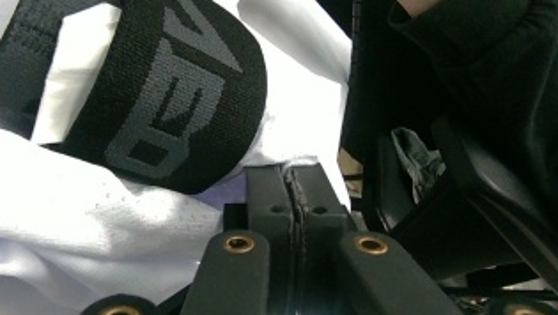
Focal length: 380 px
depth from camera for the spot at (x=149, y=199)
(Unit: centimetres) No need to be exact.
9 cm
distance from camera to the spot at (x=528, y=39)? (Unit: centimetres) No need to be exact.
26 cm
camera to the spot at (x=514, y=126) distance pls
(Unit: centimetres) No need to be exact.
29 cm
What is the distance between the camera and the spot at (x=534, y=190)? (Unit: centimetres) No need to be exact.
31 cm
